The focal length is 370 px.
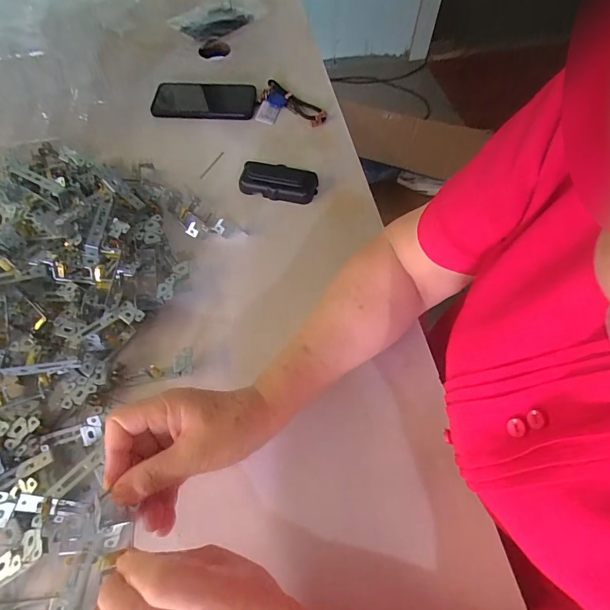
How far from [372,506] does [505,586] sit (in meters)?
0.12

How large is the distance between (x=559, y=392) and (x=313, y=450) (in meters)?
0.23

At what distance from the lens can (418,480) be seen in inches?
13.93

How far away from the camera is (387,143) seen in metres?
1.28

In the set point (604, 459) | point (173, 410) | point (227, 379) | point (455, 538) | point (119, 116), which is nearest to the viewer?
point (604, 459)

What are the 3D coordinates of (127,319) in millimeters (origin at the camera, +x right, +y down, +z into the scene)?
(-193, 16, 405)

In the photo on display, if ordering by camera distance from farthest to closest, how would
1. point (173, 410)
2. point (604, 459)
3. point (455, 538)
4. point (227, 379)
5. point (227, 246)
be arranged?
point (227, 246) → point (227, 379) → point (455, 538) → point (173, 410) → point (604, 459)

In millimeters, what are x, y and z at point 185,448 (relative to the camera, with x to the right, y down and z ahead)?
(-90, 108, 281)

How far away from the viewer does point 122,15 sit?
0.62 meters

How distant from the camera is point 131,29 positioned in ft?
2.15

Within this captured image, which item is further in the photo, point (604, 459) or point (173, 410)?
point (173, 410)

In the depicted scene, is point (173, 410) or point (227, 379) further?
point (227, 379)

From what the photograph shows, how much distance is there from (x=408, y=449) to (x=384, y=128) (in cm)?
113.5

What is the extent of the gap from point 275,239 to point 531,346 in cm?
34.0

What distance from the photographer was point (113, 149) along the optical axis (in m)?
0.61

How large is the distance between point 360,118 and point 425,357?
1.02 metres

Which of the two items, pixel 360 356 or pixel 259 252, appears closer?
pixel 360 356

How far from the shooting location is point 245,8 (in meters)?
0.76

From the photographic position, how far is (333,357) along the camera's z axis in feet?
1.15

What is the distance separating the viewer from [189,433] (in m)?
0.29

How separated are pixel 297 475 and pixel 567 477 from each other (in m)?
0.23

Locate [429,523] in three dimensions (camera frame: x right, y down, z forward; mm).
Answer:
(112, 196, 336)

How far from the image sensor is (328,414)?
38.6 cm
